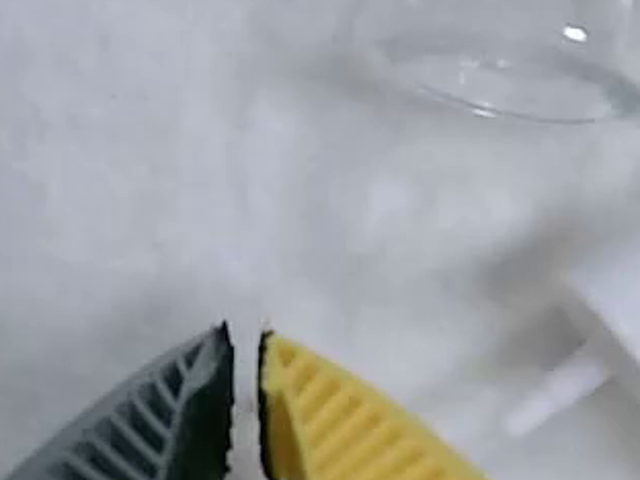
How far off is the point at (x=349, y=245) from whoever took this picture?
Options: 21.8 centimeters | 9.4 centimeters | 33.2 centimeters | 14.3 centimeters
14.3 centimeters
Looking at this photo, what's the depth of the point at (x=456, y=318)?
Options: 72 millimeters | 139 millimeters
139 millimeters
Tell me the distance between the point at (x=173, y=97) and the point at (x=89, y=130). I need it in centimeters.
1.6 centimeters
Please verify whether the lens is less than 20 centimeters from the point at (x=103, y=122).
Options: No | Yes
Yes
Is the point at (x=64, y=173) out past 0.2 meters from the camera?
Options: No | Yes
No
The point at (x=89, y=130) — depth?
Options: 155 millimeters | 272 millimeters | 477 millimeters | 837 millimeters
155 millimeters
